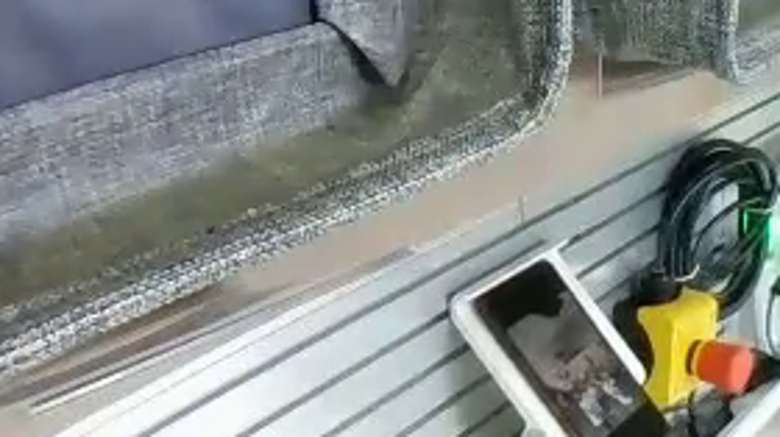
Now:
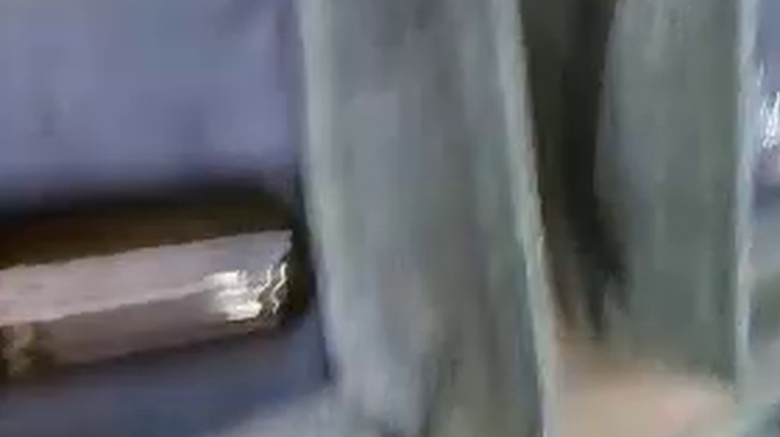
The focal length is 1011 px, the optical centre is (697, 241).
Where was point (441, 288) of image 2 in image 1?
out of view
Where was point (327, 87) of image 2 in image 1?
out of view
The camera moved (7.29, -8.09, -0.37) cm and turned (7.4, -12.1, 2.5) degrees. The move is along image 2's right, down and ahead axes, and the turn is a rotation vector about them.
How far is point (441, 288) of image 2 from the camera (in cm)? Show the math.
Match in image 1: out of view, so can't triangulate
Depth by eye ≈ 36.5 cm
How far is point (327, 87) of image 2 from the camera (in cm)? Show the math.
Match in image 1: out of view, so can't triangulate
Depth by eye ≈ 33.5 cm
